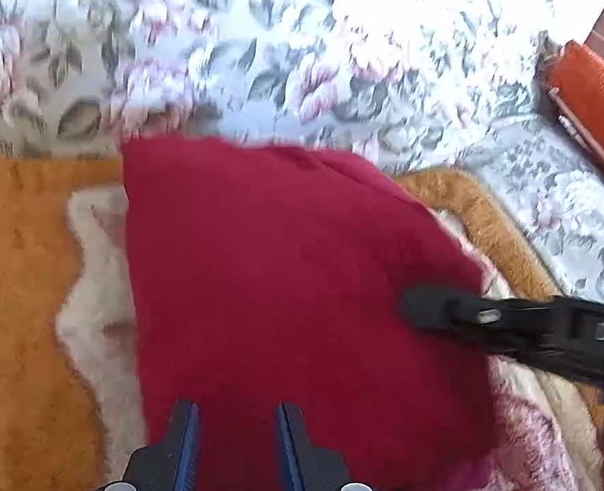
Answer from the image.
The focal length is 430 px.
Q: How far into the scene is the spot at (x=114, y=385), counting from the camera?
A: approx. 7.3 in
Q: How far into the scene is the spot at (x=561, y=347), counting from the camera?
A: approx. 4.6 in
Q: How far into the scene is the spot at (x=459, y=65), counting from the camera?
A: approx. 18.6 in
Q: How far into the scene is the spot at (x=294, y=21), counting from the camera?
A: approx. 14.4 in
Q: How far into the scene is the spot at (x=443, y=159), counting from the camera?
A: approx. 20.3 in
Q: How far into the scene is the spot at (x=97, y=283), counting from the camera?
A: approx. 9.1 in
